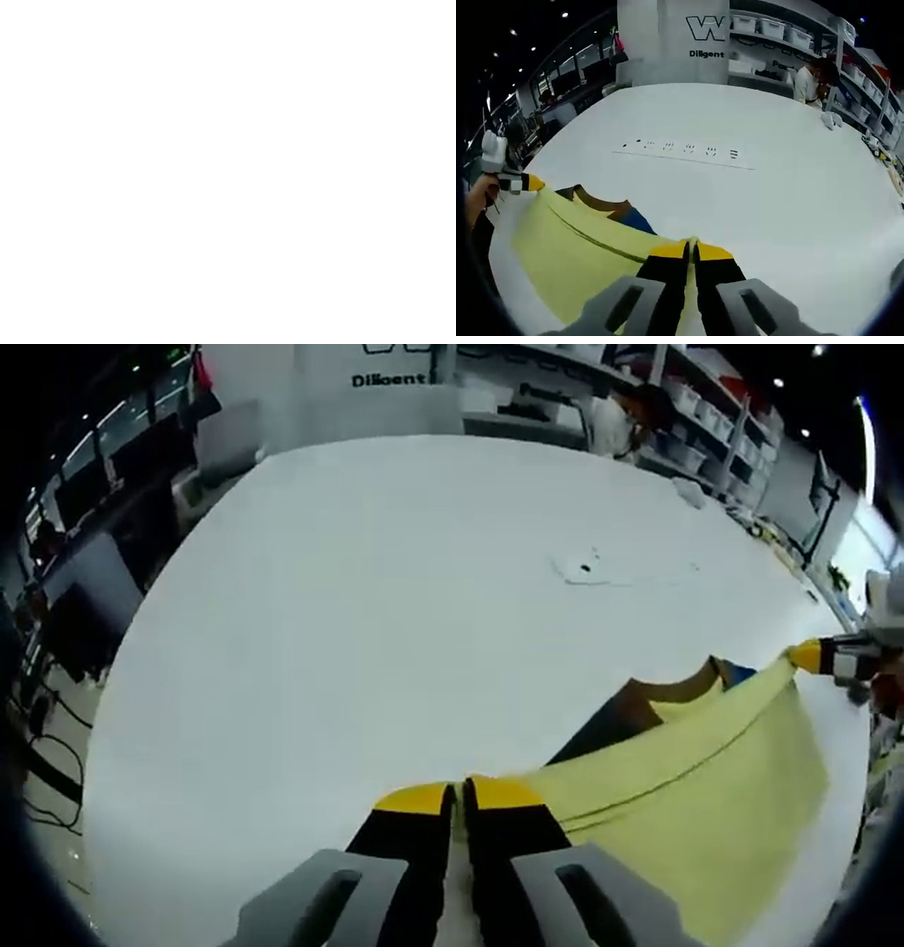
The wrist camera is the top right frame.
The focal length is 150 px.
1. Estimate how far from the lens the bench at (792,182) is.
0.209 m.
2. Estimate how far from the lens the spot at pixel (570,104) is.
1.262 m.
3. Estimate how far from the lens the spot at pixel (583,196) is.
0.202 m.
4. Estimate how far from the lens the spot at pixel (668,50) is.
1.657 m.
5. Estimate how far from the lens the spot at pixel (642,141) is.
0.305 m.
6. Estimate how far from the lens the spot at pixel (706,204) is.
0.195 m.
